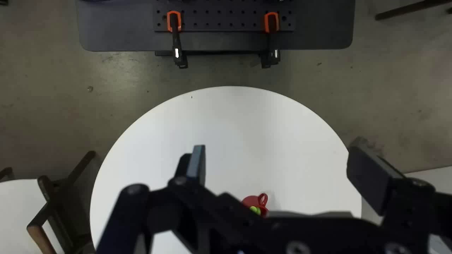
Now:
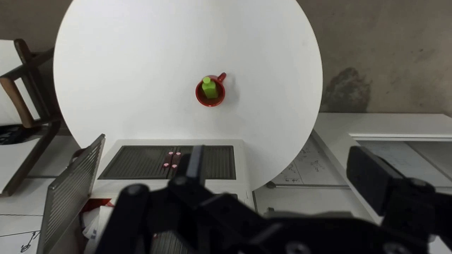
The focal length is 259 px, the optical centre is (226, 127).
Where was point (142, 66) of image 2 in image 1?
hidden
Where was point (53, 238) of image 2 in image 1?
out of view
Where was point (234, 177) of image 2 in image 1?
out of view
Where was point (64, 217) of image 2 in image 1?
out of view
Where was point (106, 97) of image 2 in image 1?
hidden
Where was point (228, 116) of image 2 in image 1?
hidden
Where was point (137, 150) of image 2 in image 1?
out of view
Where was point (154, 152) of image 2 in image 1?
out of view
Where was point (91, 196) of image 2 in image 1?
out of view
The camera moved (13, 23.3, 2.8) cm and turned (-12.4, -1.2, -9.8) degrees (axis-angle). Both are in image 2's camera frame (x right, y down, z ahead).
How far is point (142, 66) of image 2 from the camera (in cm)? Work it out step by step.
In image 1: hidden, so can't triangulate
Estimated depth ≈ 85.8 cm
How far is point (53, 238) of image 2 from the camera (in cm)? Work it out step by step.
In image 1: out of view, so can't triangulate
Estimated depth ≈ 50.9 cm
